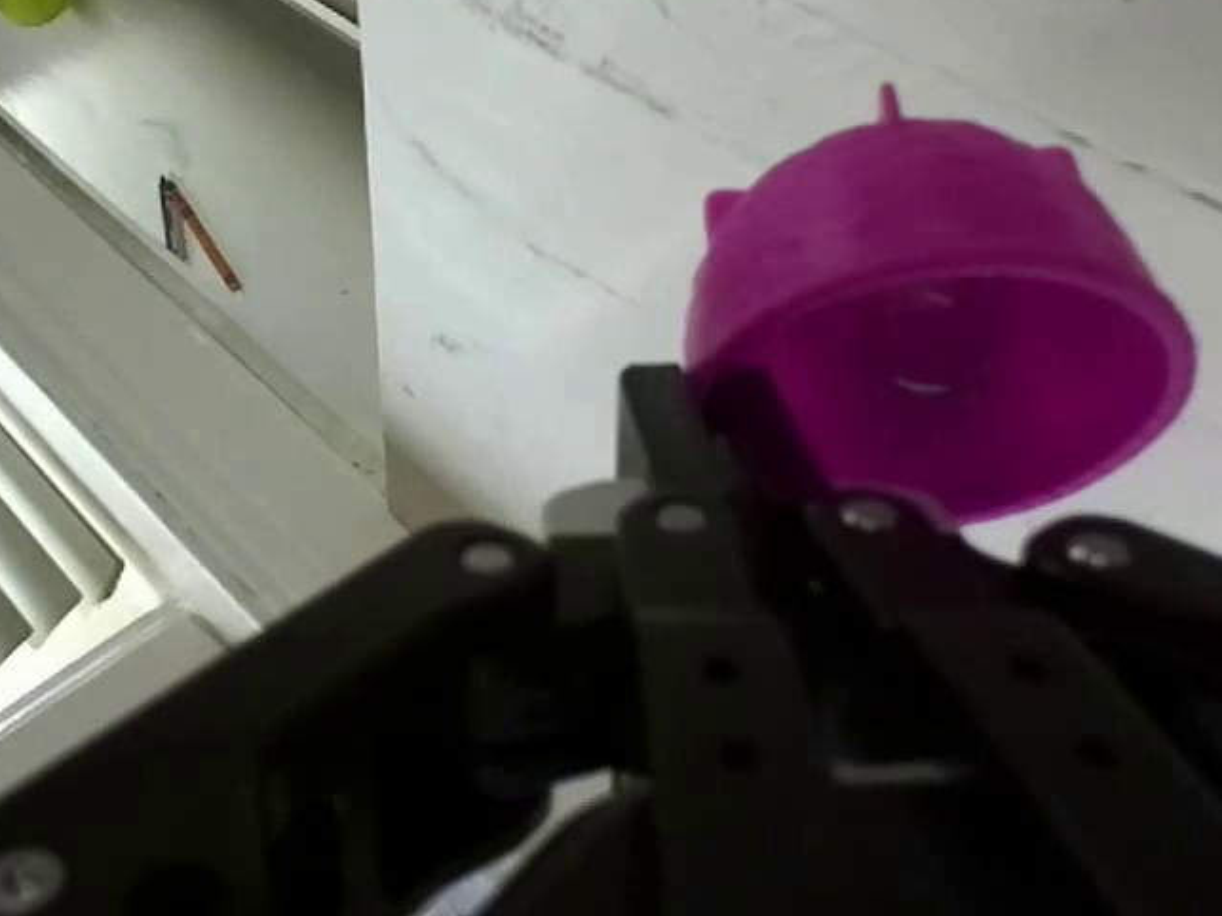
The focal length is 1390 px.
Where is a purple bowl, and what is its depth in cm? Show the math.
Pixel: (899, 206)
Endpoints: (750, 440), (1102, 205)
Apparent size = sqrt((1102 - 750)**2 + (440 - 205)**2) = 423 px
True size ~ 4.7 cm
Distance = focal length * true size / apparent size = 1390 * 4.7 / 423 = 15.4 cm
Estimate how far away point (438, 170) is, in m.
0.363
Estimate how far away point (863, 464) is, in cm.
18.7
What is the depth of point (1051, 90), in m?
0.214
